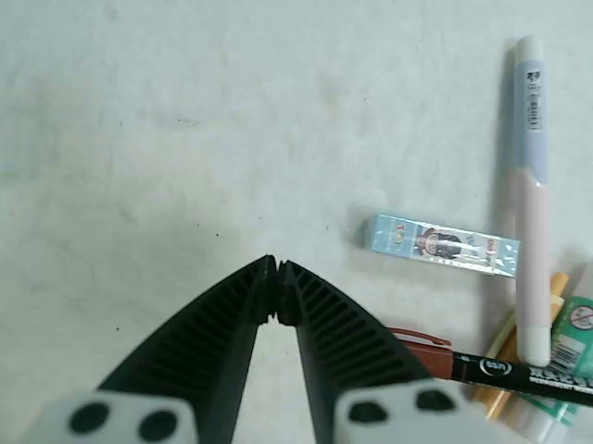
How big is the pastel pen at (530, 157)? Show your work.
Physical size ≈ 14.5 cm
Edges: (529, 36), (534, 364)
Size in the image = √((534 - 529)² + (364 - 36)²) = 328 px
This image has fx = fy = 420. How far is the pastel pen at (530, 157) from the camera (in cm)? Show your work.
Distance = focal length · physical size / size in the image = 420 · 14.5 / 328 = 18.6 cm
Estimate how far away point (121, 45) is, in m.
0.187
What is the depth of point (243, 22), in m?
0.191
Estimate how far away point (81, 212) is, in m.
0.178
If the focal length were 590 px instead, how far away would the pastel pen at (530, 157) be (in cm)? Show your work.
Distance = focal length · physical size / size in the image = 590 · 14.5 / 328 = 26.1 cm
